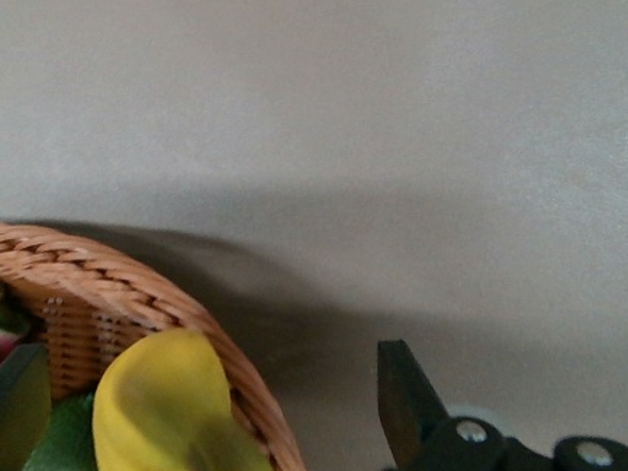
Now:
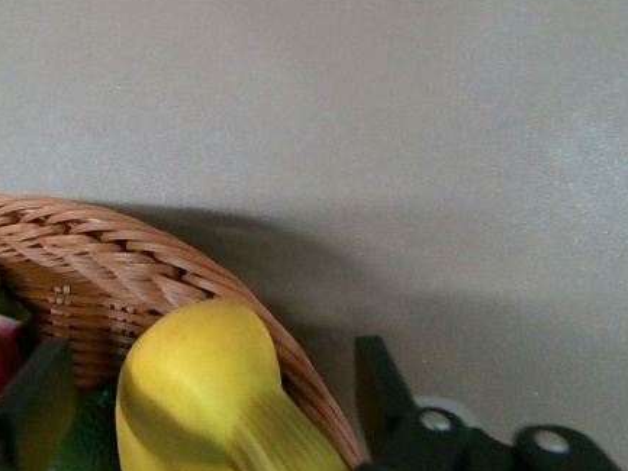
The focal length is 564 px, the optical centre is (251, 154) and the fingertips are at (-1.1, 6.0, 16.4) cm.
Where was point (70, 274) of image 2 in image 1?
[61, 290]
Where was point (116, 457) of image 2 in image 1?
[94, 458]
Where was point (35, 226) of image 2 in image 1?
[28, 254]
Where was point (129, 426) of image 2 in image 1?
[105, 434]
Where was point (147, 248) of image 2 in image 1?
[123, 277]
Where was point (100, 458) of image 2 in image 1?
[83, 455]
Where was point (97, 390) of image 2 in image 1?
[84, 393]
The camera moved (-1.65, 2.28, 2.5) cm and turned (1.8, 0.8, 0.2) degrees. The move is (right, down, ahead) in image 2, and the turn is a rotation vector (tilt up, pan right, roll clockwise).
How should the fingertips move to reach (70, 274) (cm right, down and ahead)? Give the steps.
Same point in image 1: (61, 290)
Lens distortion: small
Without the rotation = (61, 290) rotated by (-1.8, -0.8, -0.2) degrees = (51, 310)
Disparity in y = 310 - 274 = 36 px
Pixels from centre = 310 - 154 = 156 px
Depth = (focal length * move down - pixels from centre * move ahead) / disparity = (564 * 2.28 - 156 * 2.5) / 36 = (1285.92 - 390) / 36 = 895.92 / 36 = 24.9 cm
Right of the camera = (x - centre x) * depth / focal length = (70 - 251) * 24.9 / 564 = -8.0 cm
Down from the camera = (y - centre y) * depth / focal length = (274 - 154) * 24.9 / 564 = 5.3 cm
Offset = (right, down, depth) - fingertips = (-8.0, 5.3, 24.9) - (-1.1, 6.0, 16.4) = (-6.9, -0.7, 8.5) cm
Is that point where the fingertips would close? no
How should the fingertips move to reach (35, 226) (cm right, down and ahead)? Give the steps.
Same point in image 1: (28, 254)
Lens distortion: small
Without the rotation = (28, 254) rotated by (-1.8, -0.8, -0.2) degrees = (18, 274)
Disparity in y = 274 - 226 = 48 px
Pixels from centre = 274 - 154 = 120 px
Depth = (focal length * move down - pixels from centre * move ahead) / disparity = (564 * 2.28 - 120 * 2.5) / 48 = (1285.92 - 300) / 48 = 985.92 / 48 = 20.5 cm
Right of the camera = (x - centre x) * depth / focal length = (35 - 251) * 20.5 / 564 = -7.9 cm
Down from the camera = (y - centre y) * depth / focal length = (226 - 154) * 20.5 / 564 = 2.6 cm
Offset = (right, down, depth) - fingertips = (-7.9, 2.6, 20.5) - (-1.1, 6.0, 16.4) = (-6.8, -3.4, 4.1) cm
Is that point where the fingertips would close? no
